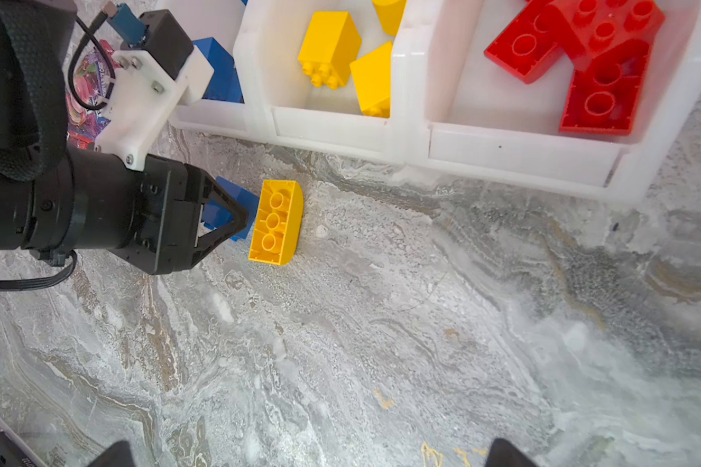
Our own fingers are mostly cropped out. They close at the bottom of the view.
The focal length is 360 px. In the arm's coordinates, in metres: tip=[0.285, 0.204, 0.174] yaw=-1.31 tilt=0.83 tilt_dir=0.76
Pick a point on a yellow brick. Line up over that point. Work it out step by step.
Yellow brick: at (330, 48)
Going straight down, the gripper lands at: (420, 397)
Error right in the picture: about -0.042 m
Error up in the picture: about 0.237 m
Picture right, in the arm's axes = (cos(yaw), sin(yaw)) = (cos(-1.31), sin(-1.31)) = (0.258, -0.966)
Picture up, in the arm's axes = (-sin(yaw), cos(yaw)) = (0.966, 0.258)
Move = error right * picture right + error up * picture up = -0.042 * (0.258, -0.966) + 0.237 * (0.966, 0.258) = (0.218, 0.102) m
New position = tip + move = (0.285, 0.204) + (0.218, 0.102) = (0.503, 0.306) m
Distance to move = sqrt(0.218^2 + 0.102^2) = 0.241 m
Lined up before the move (within 0.02 m)? 0.241 >= 0.02, so no
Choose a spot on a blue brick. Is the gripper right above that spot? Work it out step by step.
Blue brick: at (221, 215)
Going straight down, the gripper lands at: (420, 397)
Error right in the picture: about -0.145 m
Error up in the picture: about 0.129 m
Picture right, in the arm's axes = (cos(yaw), sin(yaw)) = (cos(-1.31), sin(-1.31)) = (0.258, -0.966)
Picture up, in the arm's axes = (-sin(yaw), cos(yaw)) = (0.966, 0.258)
Move = error right * picture right + error up * picture up = -0.145 * (0.258, -0.966) + 0.129 * (0.966, 0.258) = (0.087, 0.173) m
New position = tip + move = (0.285, 0.204) + (0.087, 0.173) = (0.372, 0.377) m
Distance to move = sqrt(0.087^2 + 0.173^2) = 0.194 m
Lined up (within 0.02 m)? 0.194 >= 0.02, so no
